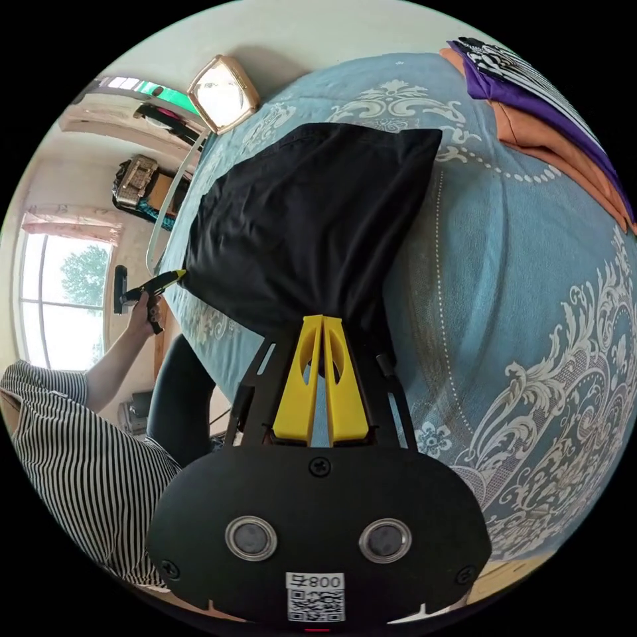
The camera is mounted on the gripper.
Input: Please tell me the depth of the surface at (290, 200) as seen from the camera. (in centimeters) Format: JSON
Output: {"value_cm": 28.5}
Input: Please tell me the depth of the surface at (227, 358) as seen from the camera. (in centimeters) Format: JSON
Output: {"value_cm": 36.4}
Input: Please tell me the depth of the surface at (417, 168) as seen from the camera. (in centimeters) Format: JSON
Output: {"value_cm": 16.1}
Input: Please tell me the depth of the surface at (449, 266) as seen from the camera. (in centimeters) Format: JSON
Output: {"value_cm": 16.2}
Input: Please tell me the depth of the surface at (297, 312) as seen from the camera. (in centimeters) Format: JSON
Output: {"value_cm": 25.0}
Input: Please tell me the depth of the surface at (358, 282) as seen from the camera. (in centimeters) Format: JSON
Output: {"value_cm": 20.5}
